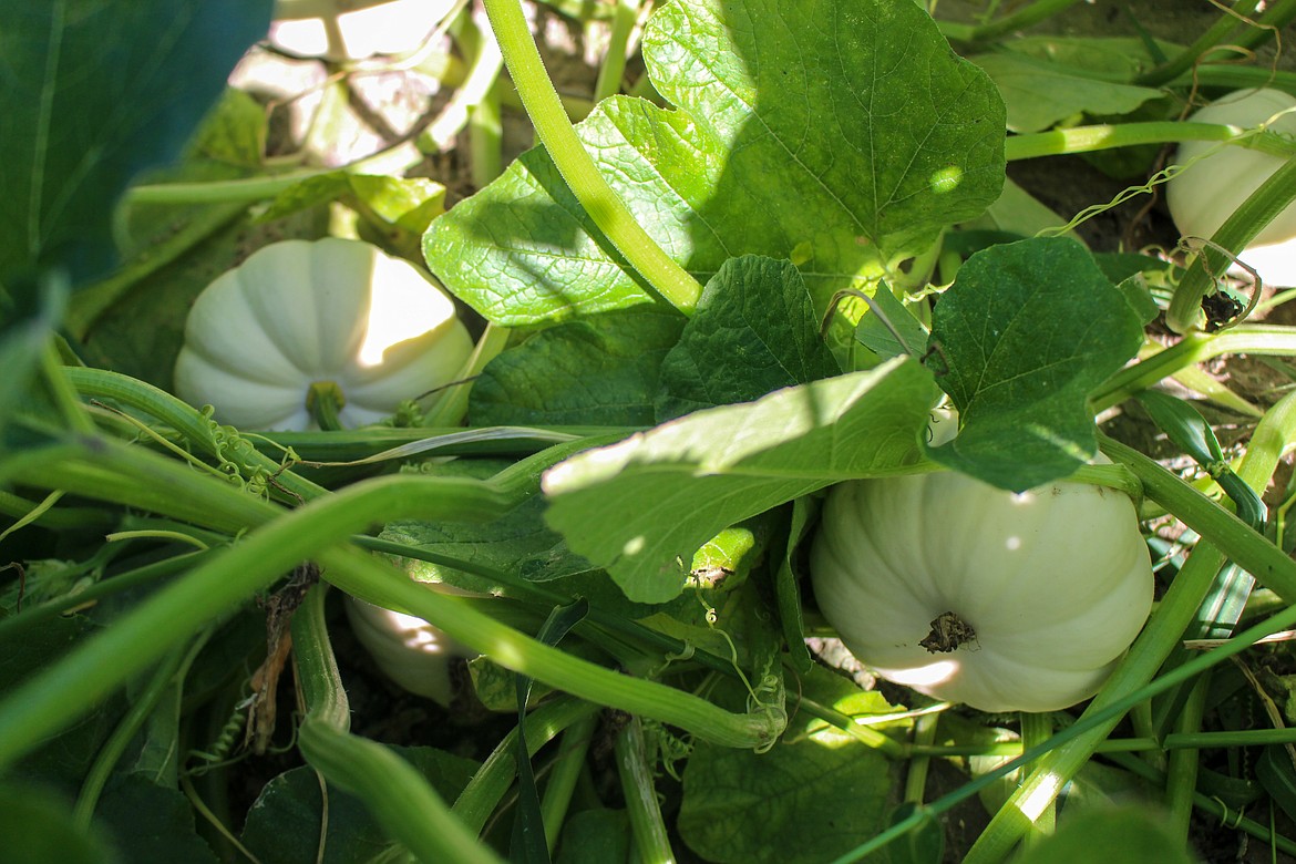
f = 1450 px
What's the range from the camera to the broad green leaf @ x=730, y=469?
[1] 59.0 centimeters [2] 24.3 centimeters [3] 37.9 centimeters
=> 1
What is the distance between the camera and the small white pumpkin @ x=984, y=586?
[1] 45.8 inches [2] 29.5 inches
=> 2
